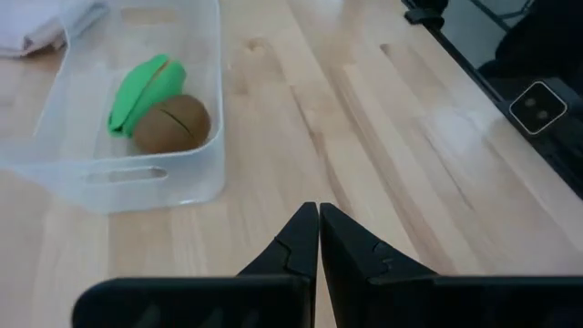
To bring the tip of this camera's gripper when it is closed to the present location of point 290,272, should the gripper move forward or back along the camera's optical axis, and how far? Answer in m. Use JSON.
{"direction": "back", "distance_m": 0.050}

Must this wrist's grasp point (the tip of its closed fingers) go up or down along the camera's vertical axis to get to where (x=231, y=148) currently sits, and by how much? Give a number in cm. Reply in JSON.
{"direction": "up", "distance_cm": 3.7}

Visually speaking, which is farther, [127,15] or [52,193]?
[127,15]

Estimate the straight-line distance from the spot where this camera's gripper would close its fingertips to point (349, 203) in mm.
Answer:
158

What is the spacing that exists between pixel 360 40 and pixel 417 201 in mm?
247

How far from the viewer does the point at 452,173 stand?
0.944 feet

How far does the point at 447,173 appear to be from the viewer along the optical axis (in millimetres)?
287

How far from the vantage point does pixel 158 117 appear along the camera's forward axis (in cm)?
23.9

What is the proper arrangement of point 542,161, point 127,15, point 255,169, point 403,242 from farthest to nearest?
1. point 127,15
2. point 542,161
3. point 255,169
4. point 403,242

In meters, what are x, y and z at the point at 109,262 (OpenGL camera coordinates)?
(-0.139, -0.072, -0.220)

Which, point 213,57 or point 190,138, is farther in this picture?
point 213,57

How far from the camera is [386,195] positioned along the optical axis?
10.59 inches

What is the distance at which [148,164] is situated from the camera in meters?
0.188

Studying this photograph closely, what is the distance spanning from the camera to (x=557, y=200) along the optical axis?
279 mm

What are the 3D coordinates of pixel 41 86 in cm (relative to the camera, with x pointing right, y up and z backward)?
(-27.2, 8.7, -31.4)

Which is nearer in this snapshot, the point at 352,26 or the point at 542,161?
the point at 542,161

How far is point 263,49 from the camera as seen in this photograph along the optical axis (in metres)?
0.376

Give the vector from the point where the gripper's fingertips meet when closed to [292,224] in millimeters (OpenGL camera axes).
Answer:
(-10, 2, 24)

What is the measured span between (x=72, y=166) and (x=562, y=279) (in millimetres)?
222

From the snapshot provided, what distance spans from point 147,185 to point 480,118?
348 mm

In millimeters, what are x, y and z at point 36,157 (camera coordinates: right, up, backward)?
(-234, 9, -265)

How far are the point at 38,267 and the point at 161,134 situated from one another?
0.131 meters

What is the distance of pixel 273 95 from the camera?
1.085 ft

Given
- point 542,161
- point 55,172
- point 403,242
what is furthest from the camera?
point 542,161

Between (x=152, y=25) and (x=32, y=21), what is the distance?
0.421 ft

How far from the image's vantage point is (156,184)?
0.709 feet

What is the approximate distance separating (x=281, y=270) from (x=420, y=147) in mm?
280
